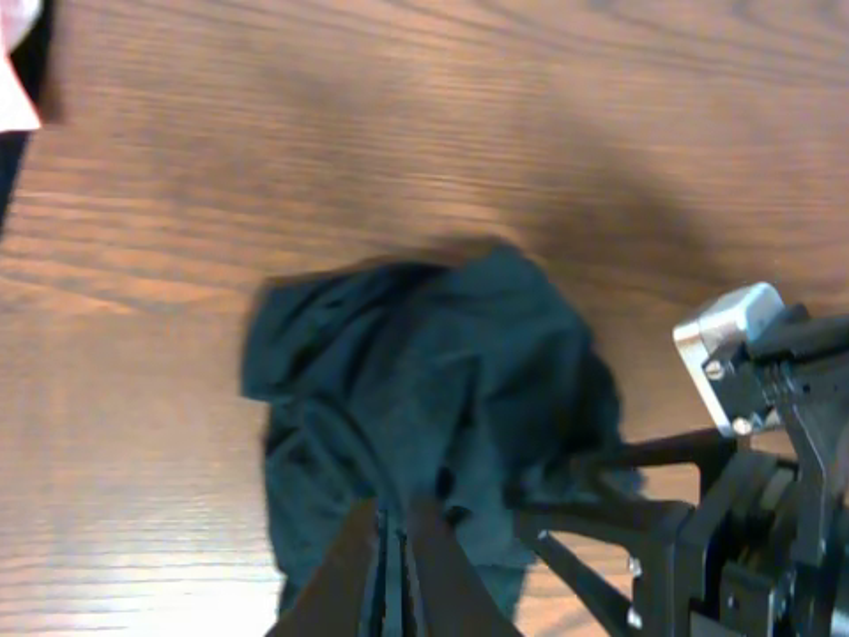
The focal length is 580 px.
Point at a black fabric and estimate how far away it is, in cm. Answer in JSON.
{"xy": [423, 368], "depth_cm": 30.6}
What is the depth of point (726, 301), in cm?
19.0
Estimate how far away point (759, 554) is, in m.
0.172
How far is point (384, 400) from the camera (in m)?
0.303
